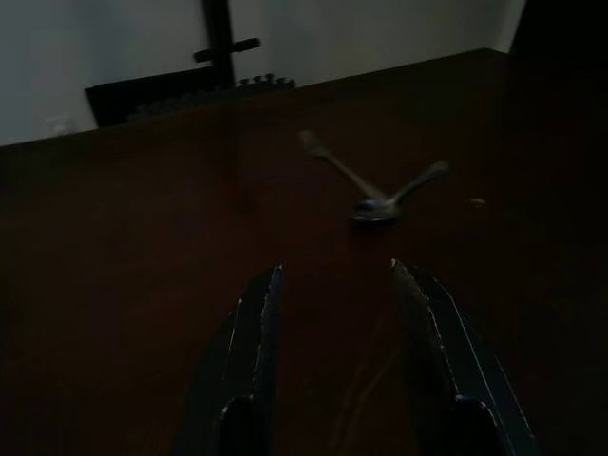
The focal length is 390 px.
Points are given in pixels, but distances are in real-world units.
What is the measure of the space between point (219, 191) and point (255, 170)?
53mm

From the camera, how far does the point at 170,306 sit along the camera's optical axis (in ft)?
0.919

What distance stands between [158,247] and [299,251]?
121mm

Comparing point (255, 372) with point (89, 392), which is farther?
point (89, 392)

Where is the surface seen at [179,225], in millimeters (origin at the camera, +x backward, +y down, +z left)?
(-355, -1, 118)

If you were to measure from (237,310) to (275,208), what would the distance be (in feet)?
0.962

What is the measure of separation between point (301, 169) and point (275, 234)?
0.382ft

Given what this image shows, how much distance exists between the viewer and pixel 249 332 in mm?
80

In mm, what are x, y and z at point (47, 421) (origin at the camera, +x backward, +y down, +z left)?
(-213, 107, 143)

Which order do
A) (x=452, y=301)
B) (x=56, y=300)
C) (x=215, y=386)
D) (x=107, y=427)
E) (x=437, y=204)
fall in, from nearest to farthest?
(x=215, y=386)
(x=452, y=301)
(x=107, y=427)
(x=56, y=300)
(x=437, y=204)

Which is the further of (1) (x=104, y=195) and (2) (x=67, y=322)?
(1) (x=104, y=195)

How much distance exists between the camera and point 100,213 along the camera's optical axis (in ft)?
1.212

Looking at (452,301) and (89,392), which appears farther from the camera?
(89,392)

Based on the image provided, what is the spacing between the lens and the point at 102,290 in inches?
11.47

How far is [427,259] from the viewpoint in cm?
32.2

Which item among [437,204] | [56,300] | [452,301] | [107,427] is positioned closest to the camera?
[452,301]

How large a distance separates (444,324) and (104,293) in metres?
0.276

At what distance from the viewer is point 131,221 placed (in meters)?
0.359

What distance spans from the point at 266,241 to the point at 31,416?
193 mm

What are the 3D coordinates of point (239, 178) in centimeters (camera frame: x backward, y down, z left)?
(-42.2, -5.3, 7.4)

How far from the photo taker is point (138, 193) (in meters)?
0.397

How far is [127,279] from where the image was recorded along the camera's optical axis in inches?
11.84

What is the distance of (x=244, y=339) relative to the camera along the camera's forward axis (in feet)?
0.257
